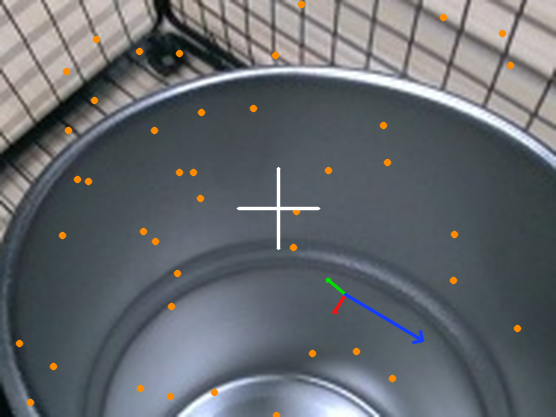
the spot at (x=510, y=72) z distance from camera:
257 mm.
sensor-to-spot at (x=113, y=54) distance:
270 mm.
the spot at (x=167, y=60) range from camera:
265 mm.
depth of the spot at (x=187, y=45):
263 mm.
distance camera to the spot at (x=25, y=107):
253 mm.
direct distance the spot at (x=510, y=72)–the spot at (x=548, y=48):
19 mm.
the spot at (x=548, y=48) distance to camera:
261 mm.
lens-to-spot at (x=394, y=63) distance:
262 mm.
